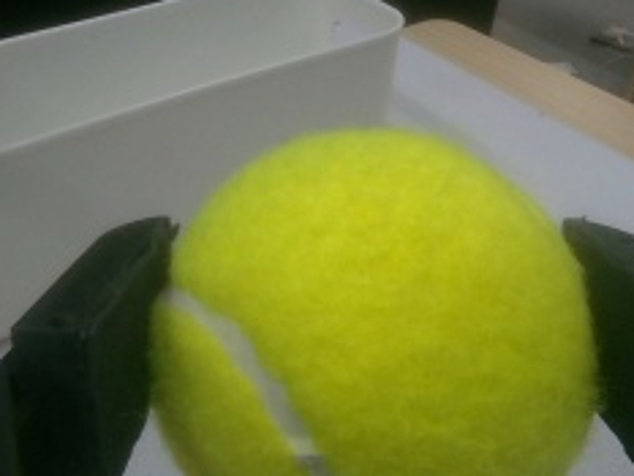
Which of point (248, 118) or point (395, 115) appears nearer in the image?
point (248, 118)

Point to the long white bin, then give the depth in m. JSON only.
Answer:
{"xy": [91, 148], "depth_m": 0.224}

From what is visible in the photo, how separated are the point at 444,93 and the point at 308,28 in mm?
123

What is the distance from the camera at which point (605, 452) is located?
0.737ft

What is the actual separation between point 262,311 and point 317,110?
22.8 cm

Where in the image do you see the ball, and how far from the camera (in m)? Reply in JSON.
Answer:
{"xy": [376, 338], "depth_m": 0.061}

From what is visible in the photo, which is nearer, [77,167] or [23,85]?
[77,167]

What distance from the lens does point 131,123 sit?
0.228 metres

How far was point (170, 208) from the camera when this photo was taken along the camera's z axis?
0.264m

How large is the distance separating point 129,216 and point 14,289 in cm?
5.4

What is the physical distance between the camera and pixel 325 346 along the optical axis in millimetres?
61

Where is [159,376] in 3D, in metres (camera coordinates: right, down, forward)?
(-0.021, 0.018, 0.079)

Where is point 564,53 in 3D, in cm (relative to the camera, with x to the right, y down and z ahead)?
(82.5, -61.8, 194.8)

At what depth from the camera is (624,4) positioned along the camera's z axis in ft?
7.346

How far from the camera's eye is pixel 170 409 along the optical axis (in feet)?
0.259

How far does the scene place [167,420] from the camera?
0.263ft

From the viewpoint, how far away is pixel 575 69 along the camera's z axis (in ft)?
6.109
